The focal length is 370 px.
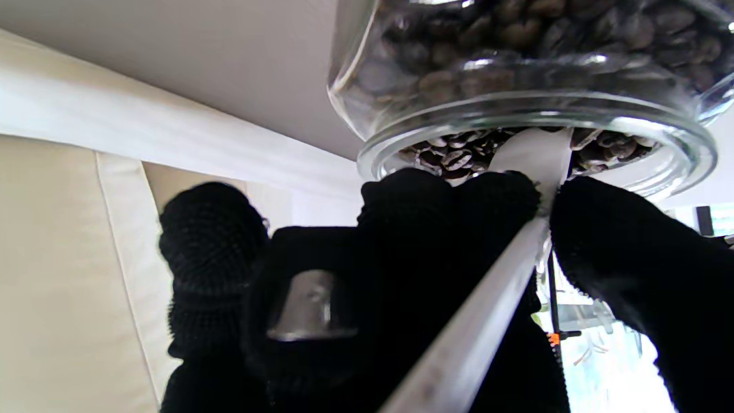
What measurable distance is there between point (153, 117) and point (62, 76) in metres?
0.061

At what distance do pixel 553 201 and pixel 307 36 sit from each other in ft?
0.674

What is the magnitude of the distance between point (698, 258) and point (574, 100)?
3.6 centimetres

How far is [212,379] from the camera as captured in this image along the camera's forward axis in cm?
6.9

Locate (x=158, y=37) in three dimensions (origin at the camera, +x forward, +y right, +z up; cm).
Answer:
(25.1, -13.8, 11.1)

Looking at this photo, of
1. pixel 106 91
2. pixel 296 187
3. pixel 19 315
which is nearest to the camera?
pixel 19 315

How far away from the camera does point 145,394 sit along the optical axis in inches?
11.12

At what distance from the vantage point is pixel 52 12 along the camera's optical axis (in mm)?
231

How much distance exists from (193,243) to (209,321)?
1.6cm

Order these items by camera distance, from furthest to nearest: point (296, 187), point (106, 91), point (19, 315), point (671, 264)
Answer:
point (296, 187)
point (106, 91)
point (19, 315)
point (671, 264)

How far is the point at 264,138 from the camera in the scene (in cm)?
38.1

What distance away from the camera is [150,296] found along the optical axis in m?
0.306

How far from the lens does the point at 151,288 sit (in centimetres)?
30.7

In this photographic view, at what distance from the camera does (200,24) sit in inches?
9.31

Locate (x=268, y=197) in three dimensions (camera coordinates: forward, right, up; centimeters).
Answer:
(38.5, -10.0, 0.9)

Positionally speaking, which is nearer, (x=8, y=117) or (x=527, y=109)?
(x=527, y=109)

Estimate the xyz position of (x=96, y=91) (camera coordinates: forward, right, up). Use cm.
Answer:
(28.6, -20.3, 8.6)

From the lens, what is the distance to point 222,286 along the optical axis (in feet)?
0.231

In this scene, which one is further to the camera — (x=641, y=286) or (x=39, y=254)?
(x=39, y=254)

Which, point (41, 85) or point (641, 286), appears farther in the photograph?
point (41, 85)

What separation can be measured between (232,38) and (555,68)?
0.748 ft

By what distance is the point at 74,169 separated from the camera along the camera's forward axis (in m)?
0.275

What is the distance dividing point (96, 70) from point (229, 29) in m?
0.124
